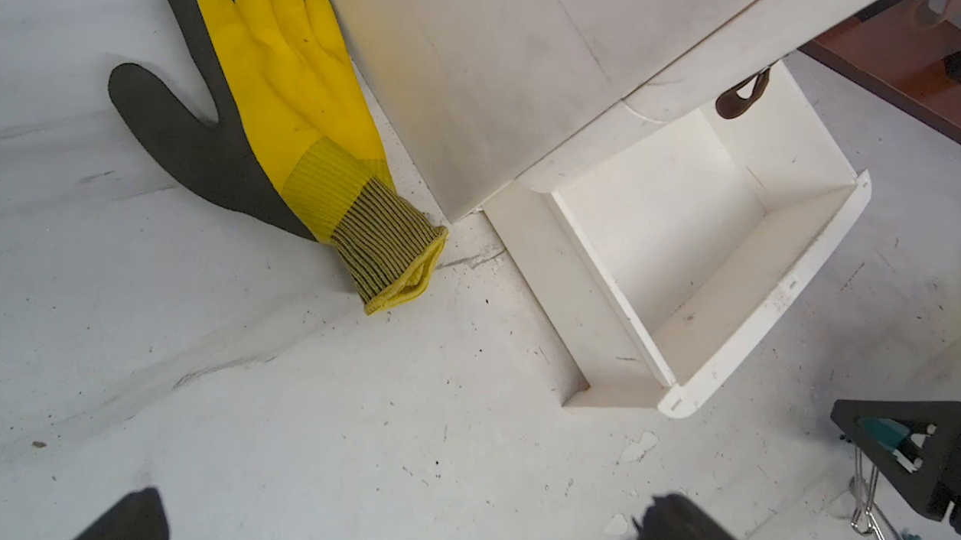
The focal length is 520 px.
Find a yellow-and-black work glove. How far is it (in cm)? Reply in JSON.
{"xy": [288, 163], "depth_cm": 27.5}
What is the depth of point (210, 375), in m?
0.260
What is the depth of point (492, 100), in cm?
25.0
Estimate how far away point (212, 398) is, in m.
0.258
